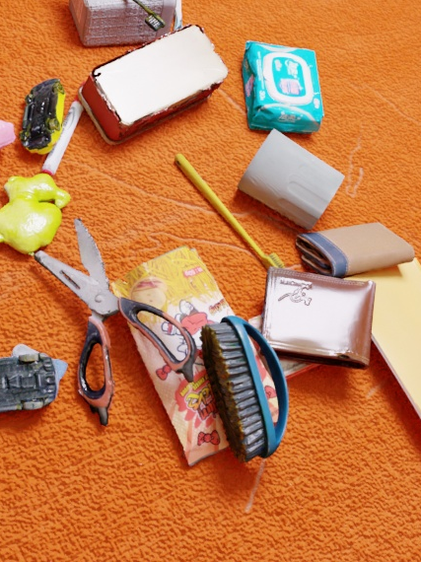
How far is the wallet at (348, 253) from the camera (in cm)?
106.4
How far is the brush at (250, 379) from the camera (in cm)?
89.7
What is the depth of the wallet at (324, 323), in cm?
97.8
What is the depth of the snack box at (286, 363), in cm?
101.3
